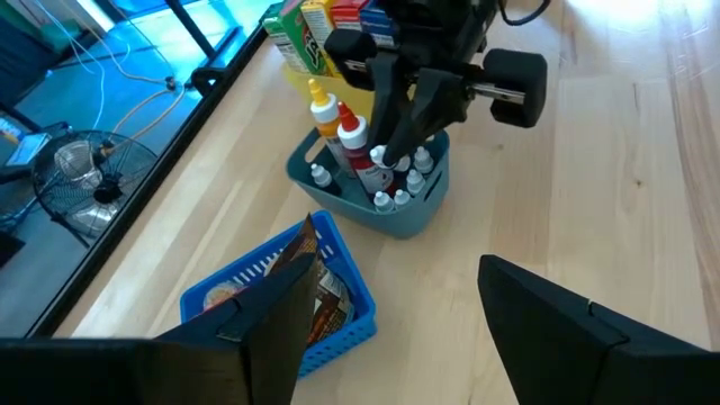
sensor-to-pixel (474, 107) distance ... 41.8 cm
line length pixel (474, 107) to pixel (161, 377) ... 42.8 cm
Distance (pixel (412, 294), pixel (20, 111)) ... 500.2 cm
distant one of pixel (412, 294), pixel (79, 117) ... pixel (79, 117)
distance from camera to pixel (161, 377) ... 3.8 cm
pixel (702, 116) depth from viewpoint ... 31.7 cm
